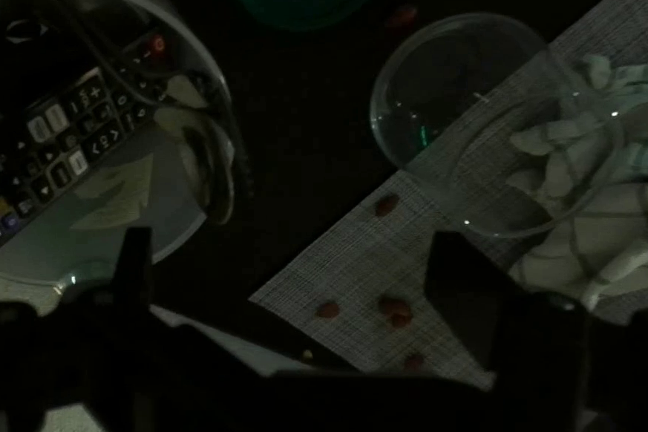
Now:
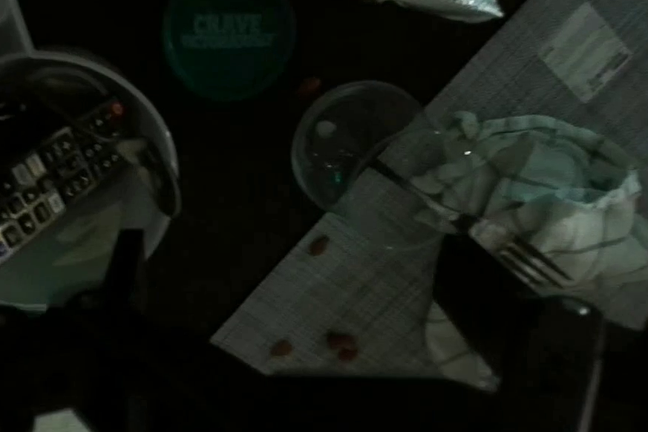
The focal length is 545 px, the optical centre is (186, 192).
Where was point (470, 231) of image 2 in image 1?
[574, 206]
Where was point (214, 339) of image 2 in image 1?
[254, 297]
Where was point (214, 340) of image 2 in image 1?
[253, 297]
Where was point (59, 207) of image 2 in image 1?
[82, 168]
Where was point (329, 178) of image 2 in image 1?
[411, 131]
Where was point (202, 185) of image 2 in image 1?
[255, 131]
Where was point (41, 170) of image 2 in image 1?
[63, 123]
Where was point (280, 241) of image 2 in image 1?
[341, 198]
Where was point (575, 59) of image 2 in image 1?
out of view
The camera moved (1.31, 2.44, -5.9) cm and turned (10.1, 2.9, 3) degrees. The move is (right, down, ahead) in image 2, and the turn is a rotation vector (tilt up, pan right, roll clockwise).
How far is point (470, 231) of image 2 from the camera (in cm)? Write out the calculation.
In image 1: (574, 206)
Lens distortion: small
With the camera's turn undone = (574, 206) rotated by (-10.1, -2.9, -3) degrees = (542, 282)
Disparity in x = 542 - 470 = 72 px
Pixels from centre = 542 - 186 = 356 px
Depth = (focal length × move right - pixels from centre × move ahead) / disparity = (545 × 1.31 - 356 × (-5.9)) / 72 = (713.95 - (-2100.4)) / 72 = 2814.35 / 72 = 39.1 cm
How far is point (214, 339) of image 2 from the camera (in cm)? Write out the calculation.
In image 1: (254, 297)
Lens distortion: small
With the camera's turn undone = (254, 297) rotated by (-10.1, -2.9, -3) degrees = (237, 397)
Disparity in y = 397 - 339 = 58 px
Pixels from centre = 397 - 192 = 205 px
Depth = (focal length × move down - pixels from centre × move ahead) / disparity = (545 × 2.44 - 205 × (-5.9)) / 58 = (1329.8 - (-1209.5)) / 58 = 2539.3 / 58 = 43.8 cm
